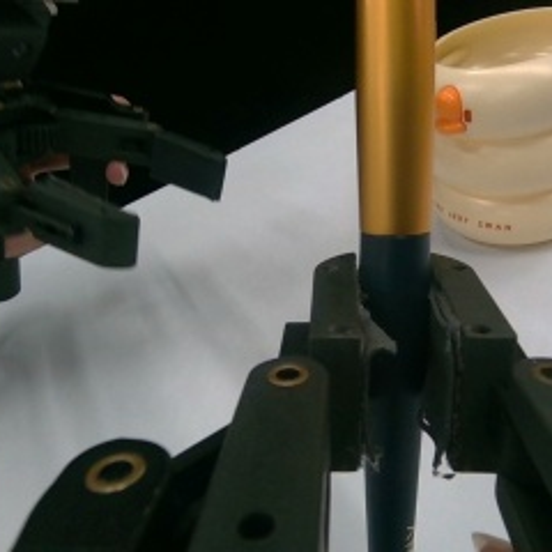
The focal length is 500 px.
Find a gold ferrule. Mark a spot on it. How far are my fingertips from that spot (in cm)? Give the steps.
Where the fingertips would meet: at (383, 304), depth ≈ 11.2 cm
Gold ferrule: at (394, 148), depth ≈ 7.1 cm
Forward = object depth - fingertip depth = 7.1 - 11.2 = -4.1 cm
Right of the fingertips ≈ -0.2 cm
Down from the fingertips ≈ -2.5 cm
Distance = sqrt(forward^2 + right^2 + down^2) = sqrt((-4.1)^2 + (-0.2)^2 + (-2.5)^2) = 4.8 cm
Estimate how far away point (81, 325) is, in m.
0.332
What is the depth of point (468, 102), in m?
0.225
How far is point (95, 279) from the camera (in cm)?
36.9
